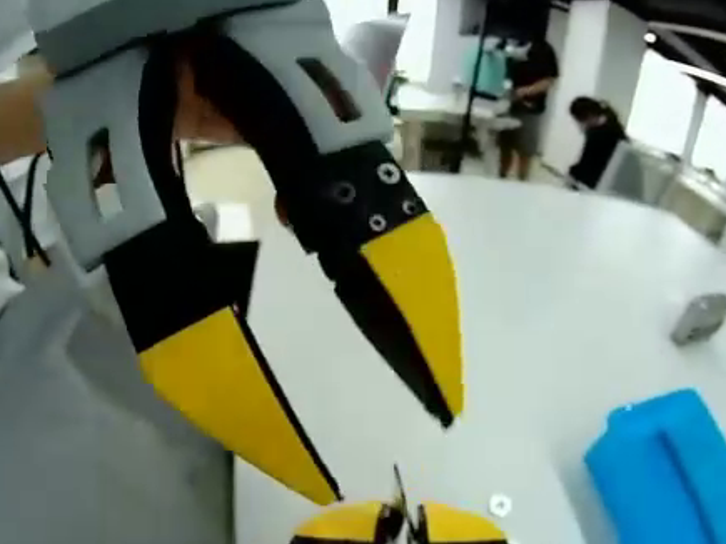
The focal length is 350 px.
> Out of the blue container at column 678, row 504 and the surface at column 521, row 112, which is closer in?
the blue container at column 678, row 504
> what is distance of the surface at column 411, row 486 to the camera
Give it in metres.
roughly 0.196 metres
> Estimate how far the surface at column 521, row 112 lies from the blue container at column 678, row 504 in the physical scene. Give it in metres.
roughly 2.494 metres
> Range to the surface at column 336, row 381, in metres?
roughly 0.271 metres
